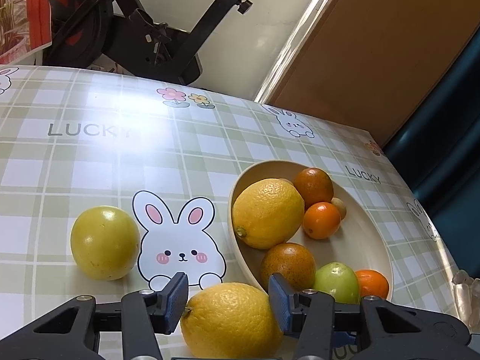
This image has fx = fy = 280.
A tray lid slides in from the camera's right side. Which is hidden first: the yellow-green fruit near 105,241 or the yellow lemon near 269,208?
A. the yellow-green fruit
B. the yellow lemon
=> B. the yellow lemon
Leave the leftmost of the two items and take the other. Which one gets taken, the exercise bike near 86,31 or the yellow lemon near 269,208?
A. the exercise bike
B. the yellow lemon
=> B. the yellow lemon
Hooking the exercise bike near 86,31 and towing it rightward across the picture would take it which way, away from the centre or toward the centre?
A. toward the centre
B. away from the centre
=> A. toward the centre
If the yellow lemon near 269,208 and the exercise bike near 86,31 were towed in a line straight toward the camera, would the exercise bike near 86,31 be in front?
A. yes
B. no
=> B. no
